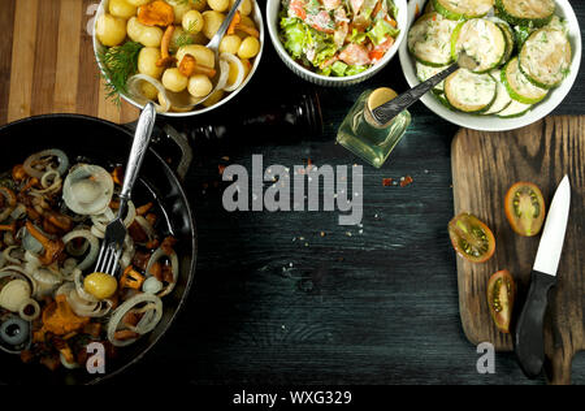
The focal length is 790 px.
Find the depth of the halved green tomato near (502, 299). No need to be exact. about 86 centimetres
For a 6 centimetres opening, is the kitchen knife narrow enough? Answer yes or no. yes
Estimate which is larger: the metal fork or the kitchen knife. the kitchen knife
